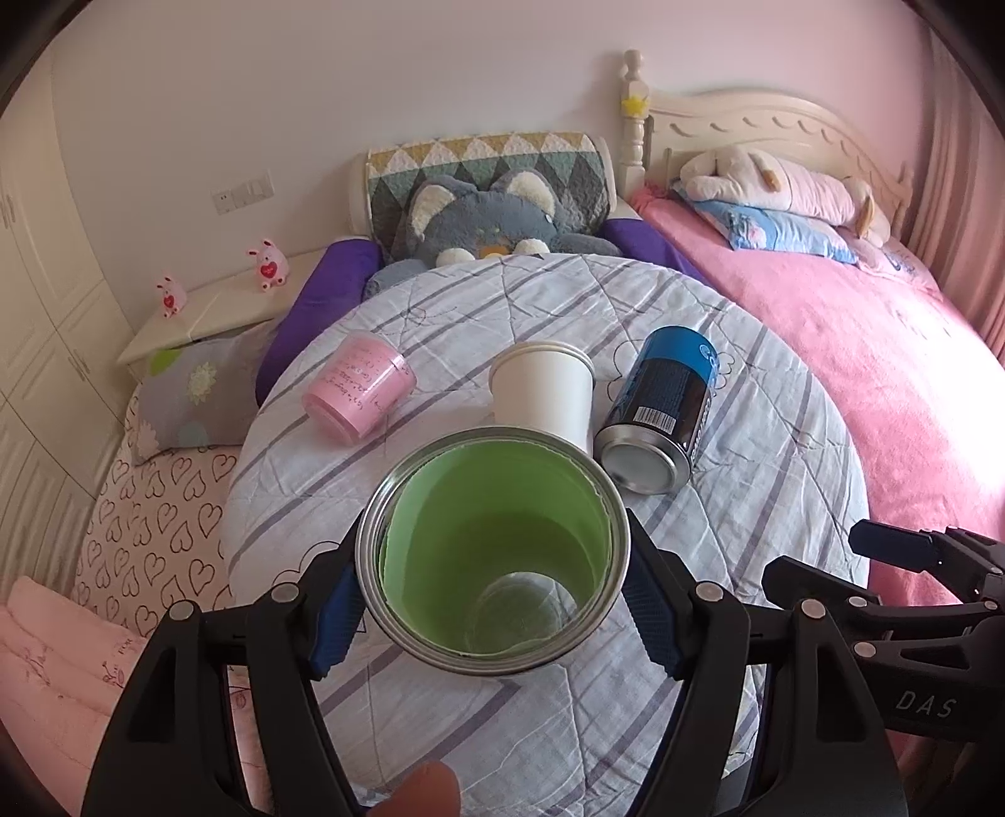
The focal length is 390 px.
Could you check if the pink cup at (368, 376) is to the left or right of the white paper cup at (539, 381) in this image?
Left.
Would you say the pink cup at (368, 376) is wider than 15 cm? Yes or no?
No.
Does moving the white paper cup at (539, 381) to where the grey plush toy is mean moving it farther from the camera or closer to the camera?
Farther.
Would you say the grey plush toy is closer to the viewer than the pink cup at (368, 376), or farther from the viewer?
Farther.
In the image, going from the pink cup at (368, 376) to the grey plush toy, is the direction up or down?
Up.
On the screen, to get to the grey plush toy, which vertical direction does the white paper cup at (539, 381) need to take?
Up.
